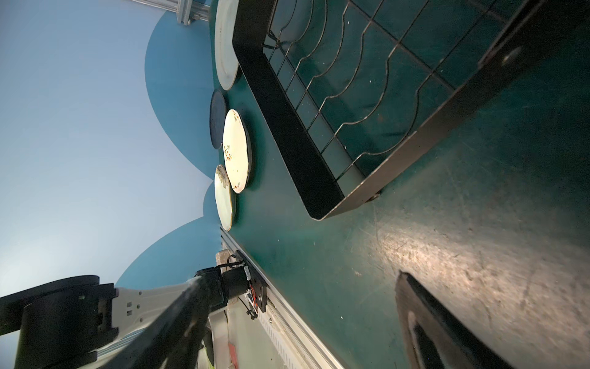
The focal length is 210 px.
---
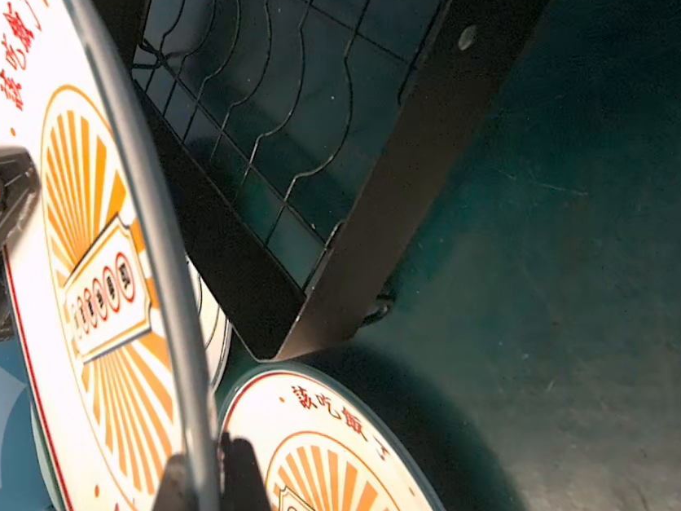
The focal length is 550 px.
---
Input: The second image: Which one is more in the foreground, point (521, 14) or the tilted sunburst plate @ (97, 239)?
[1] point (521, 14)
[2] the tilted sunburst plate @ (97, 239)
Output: 2
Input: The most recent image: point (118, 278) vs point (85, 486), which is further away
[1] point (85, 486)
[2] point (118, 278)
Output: 1
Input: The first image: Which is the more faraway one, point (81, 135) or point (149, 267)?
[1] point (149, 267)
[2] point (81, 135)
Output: 1
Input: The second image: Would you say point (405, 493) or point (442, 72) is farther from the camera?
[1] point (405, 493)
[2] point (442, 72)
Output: 1
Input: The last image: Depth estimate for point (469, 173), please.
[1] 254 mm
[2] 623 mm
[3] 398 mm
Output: 1
